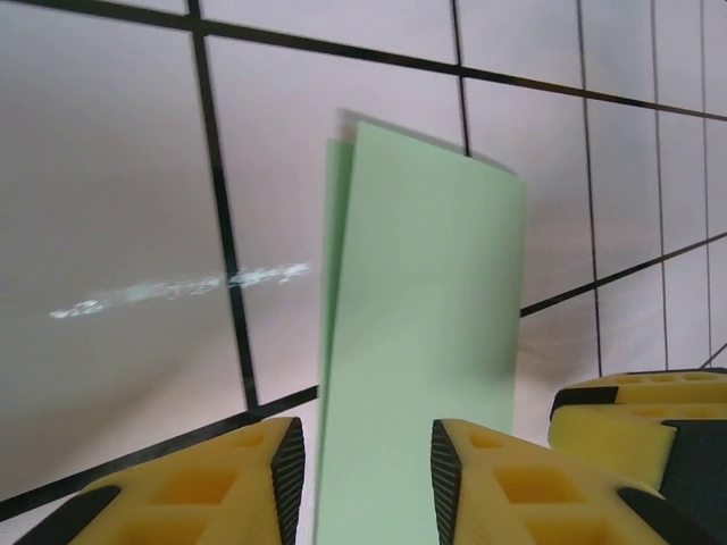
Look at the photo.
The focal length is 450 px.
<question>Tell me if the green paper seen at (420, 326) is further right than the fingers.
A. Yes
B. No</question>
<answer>A.</answer>
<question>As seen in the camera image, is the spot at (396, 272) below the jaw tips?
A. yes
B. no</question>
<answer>B.</answer>
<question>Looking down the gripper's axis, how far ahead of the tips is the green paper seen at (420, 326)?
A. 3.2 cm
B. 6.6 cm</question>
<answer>B.</answer>
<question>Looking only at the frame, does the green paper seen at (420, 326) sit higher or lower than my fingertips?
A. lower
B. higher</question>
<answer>B.</answer>
